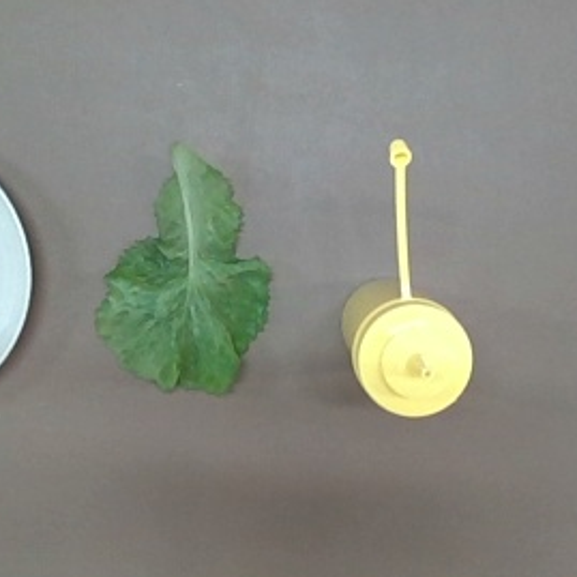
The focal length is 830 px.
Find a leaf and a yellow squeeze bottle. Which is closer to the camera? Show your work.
Leaf: pixel (181, 314), depth ~ 59.6 cm
Yellow squeeze bottle: pixel (410, 350), depth ~ 43.5 cm
Comparison: 43.5 < 59.6
Closer: yellow squeeze bottle
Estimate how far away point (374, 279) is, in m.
0.599
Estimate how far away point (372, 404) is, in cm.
61.1
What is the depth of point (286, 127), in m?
0.585
